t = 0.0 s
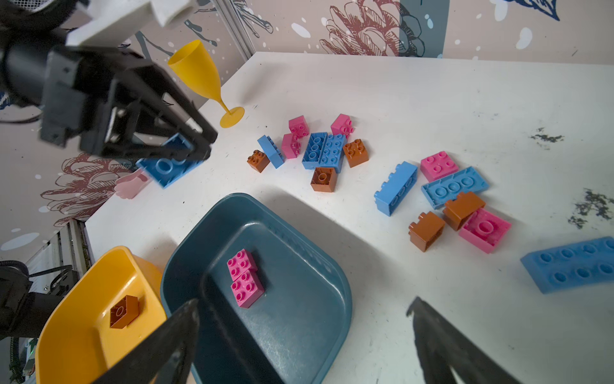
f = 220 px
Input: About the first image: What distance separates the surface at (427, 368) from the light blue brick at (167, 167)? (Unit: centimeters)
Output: ~23.6 centimetres
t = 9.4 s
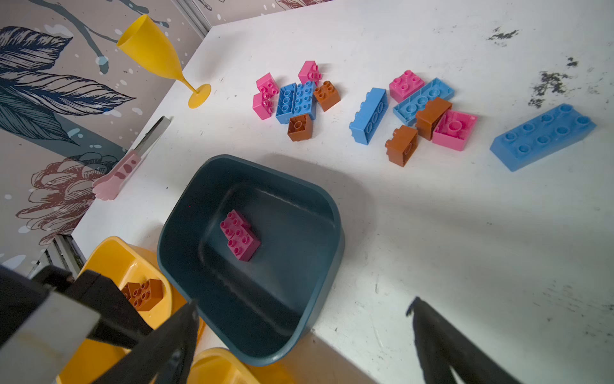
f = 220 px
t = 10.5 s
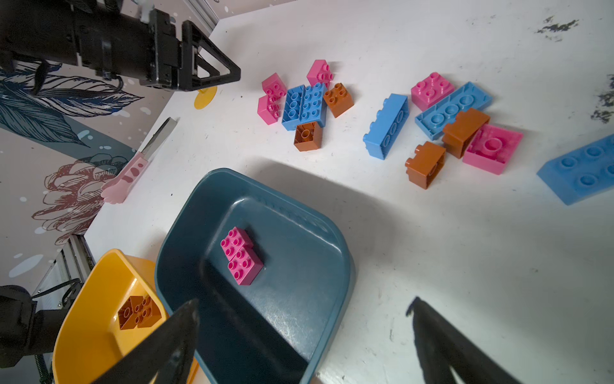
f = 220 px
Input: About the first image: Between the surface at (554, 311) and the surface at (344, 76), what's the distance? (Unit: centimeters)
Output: ~47.4 centimetres
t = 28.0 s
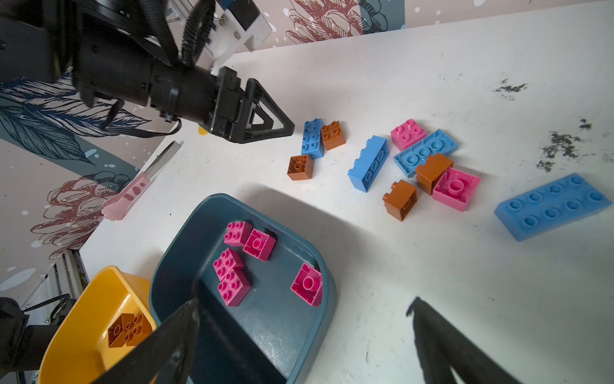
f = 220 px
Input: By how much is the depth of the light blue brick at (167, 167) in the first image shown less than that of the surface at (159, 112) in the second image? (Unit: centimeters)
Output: 41.3 centimetres
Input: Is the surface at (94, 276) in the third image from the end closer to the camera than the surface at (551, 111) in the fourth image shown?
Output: yep
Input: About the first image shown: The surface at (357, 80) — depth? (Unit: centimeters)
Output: ~46.8 centimetres
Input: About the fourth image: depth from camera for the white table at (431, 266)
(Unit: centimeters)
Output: ~22.0 centimetres
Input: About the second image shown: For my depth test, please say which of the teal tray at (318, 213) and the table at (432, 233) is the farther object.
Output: the teal tray
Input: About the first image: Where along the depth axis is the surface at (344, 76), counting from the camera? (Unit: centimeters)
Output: ~49.3 centimetres
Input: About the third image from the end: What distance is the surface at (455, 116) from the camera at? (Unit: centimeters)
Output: ~24.2 centimetres
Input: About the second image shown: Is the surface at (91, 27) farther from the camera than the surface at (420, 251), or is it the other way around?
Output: the surface at (91, 27)
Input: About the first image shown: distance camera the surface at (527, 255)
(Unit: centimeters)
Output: ~20.7 centimetres
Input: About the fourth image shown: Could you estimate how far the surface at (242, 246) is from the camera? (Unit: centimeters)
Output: ~33.2 centimetres
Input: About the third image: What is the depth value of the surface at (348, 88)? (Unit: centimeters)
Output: ~32.8 centimetres
